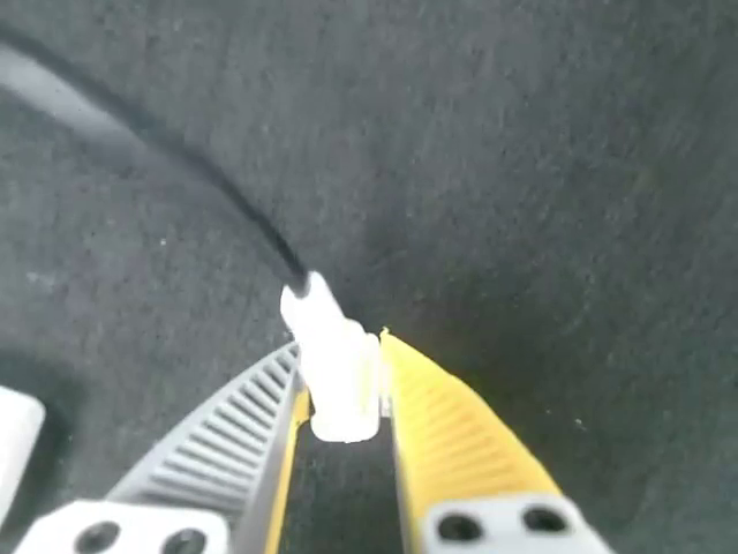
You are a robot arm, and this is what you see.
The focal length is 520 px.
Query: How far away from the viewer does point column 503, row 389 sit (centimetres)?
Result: Around 12.3 cm.
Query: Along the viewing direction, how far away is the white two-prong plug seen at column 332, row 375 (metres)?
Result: Looks like 0.113 m.
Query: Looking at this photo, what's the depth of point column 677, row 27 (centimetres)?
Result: 9.8 cm.
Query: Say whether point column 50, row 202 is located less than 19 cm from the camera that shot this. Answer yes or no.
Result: Yes
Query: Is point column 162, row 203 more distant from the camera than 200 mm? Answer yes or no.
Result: No
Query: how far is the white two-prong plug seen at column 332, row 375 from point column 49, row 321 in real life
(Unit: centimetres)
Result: Looks like 6.0 cm.
